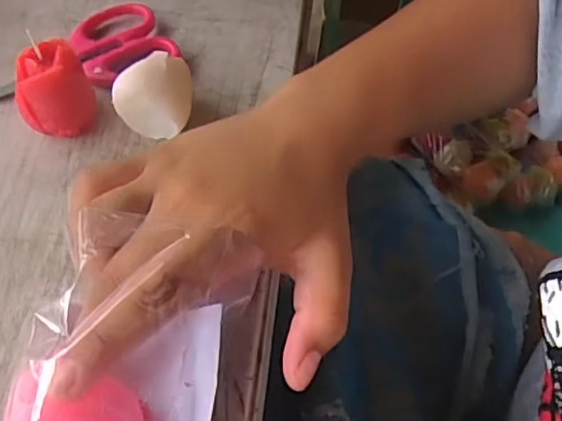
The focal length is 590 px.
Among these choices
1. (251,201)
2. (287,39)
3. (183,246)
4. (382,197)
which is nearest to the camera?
(183,246)

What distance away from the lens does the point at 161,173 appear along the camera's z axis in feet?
0.76

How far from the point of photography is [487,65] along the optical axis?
323 mm

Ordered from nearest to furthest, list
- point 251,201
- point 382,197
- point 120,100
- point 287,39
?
point 251,201 → point 120,100 → point 287,39 → point 382,197

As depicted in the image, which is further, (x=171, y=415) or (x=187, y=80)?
(x=187, y=80)

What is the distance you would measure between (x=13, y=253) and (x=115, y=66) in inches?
4.67

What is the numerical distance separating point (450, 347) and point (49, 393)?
256 millimetres

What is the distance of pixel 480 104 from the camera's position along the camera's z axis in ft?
1.11

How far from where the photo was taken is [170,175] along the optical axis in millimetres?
230

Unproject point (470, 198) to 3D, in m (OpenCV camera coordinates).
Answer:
(0.210, -0.013, 0.665)

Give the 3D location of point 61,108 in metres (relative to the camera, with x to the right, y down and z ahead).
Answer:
(-0.103, -0.048, 0.275)

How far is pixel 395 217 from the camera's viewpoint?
388mm

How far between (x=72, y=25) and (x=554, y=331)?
0.30 metres

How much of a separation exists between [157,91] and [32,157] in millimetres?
71

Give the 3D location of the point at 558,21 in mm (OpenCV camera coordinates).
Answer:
(144, -98, 310)

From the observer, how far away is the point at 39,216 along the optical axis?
0.27 meters

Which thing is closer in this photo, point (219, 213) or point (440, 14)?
point (219, 213)

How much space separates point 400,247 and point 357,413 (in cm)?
10.6

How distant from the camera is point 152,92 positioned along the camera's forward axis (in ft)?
0.89

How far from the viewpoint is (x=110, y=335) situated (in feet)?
0.61

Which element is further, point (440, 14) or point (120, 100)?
point (440, 14)

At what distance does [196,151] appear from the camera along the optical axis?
240 millimetres

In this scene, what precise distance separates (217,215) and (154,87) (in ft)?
0.29
